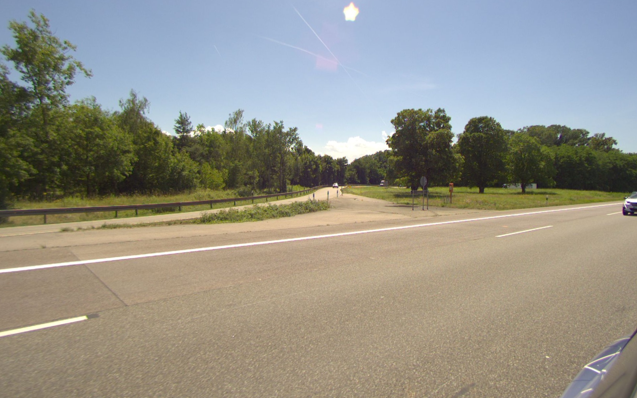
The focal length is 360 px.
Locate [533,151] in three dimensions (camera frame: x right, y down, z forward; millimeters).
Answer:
(46847, -10063, 78849)

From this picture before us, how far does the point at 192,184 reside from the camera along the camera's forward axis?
153 feet

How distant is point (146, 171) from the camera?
3895cm

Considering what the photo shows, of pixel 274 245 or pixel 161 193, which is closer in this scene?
pixel 274 245

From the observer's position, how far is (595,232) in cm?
1281

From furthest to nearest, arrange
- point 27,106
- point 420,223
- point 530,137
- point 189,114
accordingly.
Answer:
point 530,137 > point 189,114 > point 27,106 > point 420,223

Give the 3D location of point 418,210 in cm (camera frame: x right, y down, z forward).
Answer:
(711, 78, 2561)

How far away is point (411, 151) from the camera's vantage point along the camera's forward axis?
5055 cm

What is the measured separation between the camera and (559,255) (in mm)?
8459

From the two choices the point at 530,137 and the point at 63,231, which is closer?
the point at 63,231

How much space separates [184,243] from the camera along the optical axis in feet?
32.8

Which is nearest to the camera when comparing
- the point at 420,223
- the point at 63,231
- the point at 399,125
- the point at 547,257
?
the point at 547,257

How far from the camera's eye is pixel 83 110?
30475mm

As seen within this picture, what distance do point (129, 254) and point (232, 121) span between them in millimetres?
57128

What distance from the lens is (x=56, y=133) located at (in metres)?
28.6

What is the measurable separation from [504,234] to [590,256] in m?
3.81

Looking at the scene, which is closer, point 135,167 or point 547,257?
point 547,257

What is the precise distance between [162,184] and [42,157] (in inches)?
524

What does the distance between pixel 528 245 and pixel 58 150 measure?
34409mm

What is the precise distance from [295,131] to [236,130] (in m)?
11.1

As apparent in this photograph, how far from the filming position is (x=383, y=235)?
12.0 metres

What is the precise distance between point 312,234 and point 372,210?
1360 cm

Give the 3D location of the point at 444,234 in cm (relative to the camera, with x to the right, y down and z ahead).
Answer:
(429, 115, 1233)
